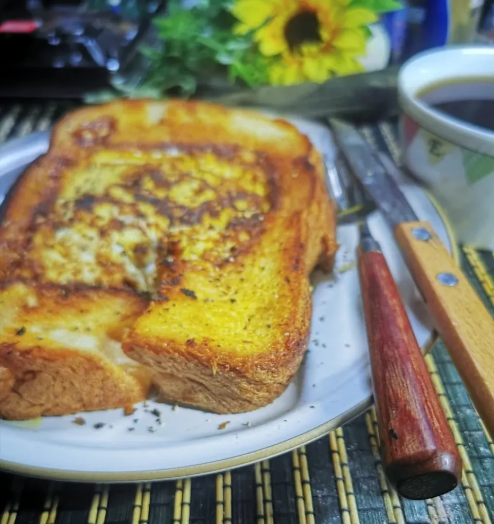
<question>Measured side to side, is the dark sunflower center near x=302, y=30 larger than 0.038 metres? Yes or no?</question>
<answer>No</answer>
<question>So how far away from us is the dark sunflower center near x=302, y=30 in this picture? Reply in plain English.</question>
<answer>The z-distance from the camera to the dark sunflower center near x=302, y=30 is 0.408 metres.</answer>
<question>Find the distance between the metal knife blade near x=372, y=174 and the camera. Reply in plain English.</question>
<answer>The estimated depth of the metal knife blade near x=372, y=174 from the camera is 0.340 metres.</answer>
